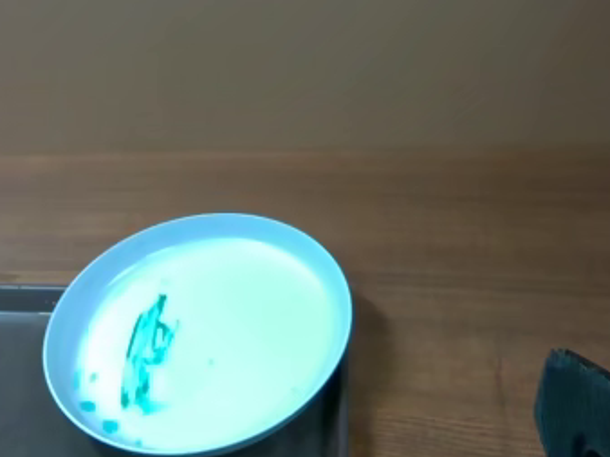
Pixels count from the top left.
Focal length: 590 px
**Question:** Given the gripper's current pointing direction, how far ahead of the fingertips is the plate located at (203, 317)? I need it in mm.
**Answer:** 222

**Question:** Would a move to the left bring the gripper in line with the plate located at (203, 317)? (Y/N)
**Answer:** Y

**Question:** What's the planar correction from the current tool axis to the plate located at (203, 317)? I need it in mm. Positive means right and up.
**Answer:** [-35, -171]

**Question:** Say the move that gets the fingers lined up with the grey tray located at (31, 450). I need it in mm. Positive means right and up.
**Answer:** [-119, -194]

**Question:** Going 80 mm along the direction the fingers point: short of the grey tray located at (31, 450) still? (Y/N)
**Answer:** Y

